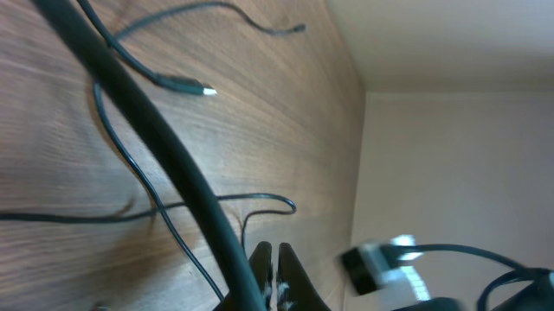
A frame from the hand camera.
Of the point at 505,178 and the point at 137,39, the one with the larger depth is the point at 505,178.
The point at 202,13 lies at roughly 0.23 m from the camera.
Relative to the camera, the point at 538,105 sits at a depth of 0.77 m.
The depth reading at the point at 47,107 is 0.14 m.
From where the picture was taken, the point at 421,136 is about 0.89 m away.
